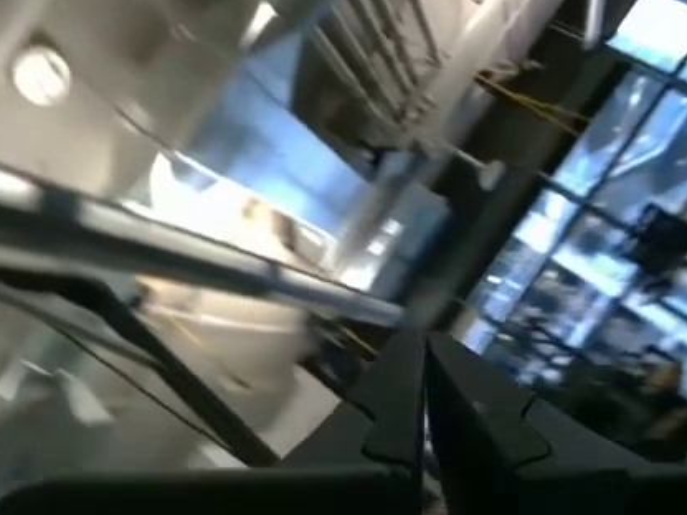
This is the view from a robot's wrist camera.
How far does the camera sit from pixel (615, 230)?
Somewhere near 4.12 m.
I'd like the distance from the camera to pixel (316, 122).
Depth: 3.37 m.
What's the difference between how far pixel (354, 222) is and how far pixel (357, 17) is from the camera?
by 0.56 m
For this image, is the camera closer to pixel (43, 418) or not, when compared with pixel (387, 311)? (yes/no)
Yes.
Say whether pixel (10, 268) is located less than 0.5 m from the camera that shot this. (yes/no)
No.
